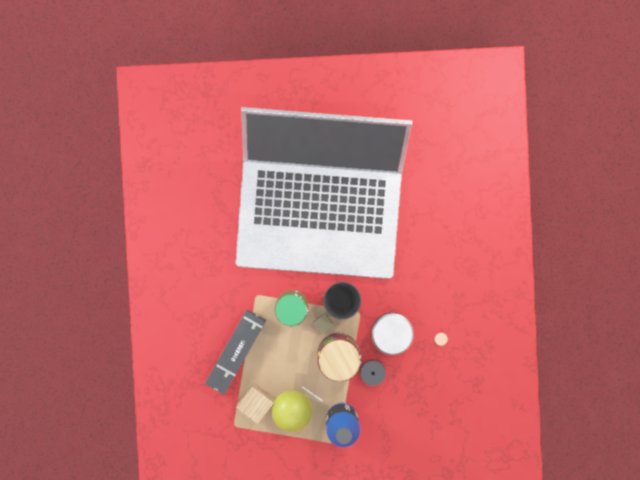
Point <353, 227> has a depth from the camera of 2.5 m.
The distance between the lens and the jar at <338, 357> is 2.4 m.
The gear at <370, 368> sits 2.5 m from the camera.
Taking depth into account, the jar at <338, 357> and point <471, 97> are 0.6 m apart.
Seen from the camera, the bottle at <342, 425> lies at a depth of 2.4 m.
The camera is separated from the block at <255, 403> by 2.5 m.
